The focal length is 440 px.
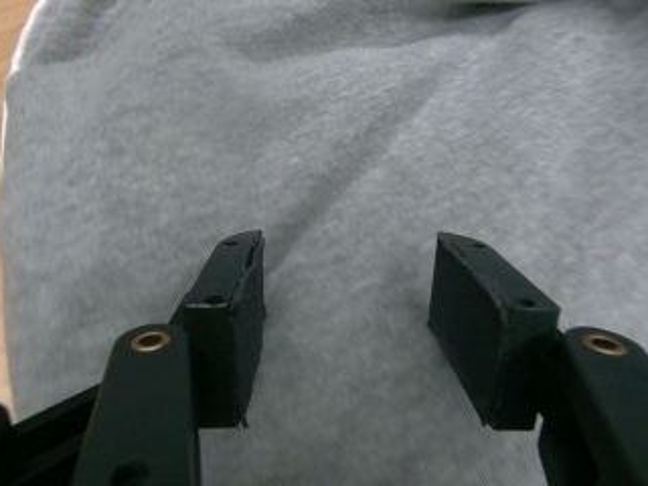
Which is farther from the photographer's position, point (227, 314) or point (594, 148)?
point (594, 148)

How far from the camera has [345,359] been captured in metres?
0.09

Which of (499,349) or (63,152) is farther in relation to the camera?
(63,152)

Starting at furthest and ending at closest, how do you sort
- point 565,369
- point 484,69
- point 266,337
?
point 484,69
point 266,337
point 565,369

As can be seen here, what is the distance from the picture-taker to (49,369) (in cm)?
8.6

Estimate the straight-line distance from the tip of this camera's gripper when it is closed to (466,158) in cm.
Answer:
5.5

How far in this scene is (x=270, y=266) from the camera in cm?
10.0

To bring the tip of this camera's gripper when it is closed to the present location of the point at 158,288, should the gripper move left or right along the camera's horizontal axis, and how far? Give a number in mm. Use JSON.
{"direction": "left", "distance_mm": 41}

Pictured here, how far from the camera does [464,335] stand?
8.2cm

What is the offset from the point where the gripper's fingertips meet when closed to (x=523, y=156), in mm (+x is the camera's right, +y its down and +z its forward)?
(57, -34, 24)

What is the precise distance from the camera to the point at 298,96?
140 mm

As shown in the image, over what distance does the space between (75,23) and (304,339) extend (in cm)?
13.7

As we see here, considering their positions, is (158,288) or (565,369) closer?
(565,369)

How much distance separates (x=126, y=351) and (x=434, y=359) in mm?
60

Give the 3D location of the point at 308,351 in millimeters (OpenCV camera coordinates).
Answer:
(-3, 23, 92)

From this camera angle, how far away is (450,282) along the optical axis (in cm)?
8.8

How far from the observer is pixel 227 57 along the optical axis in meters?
0.14

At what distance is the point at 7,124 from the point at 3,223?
0.04 metres

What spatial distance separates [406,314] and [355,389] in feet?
0.07

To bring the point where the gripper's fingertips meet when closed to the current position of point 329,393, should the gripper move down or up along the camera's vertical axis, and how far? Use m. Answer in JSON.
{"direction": "down", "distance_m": 0.023}

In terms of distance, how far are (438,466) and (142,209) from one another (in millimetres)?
84

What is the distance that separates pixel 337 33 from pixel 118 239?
106 millimetres

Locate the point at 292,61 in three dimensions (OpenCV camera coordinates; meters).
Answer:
(-0.011, -0.062, 0.149)

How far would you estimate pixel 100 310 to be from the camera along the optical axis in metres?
0.09

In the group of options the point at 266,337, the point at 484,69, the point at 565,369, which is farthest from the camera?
the point at 484,69

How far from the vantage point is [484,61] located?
15.5cm

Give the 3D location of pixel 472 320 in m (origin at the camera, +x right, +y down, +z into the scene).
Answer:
(0.026, 0.014, 0.080)
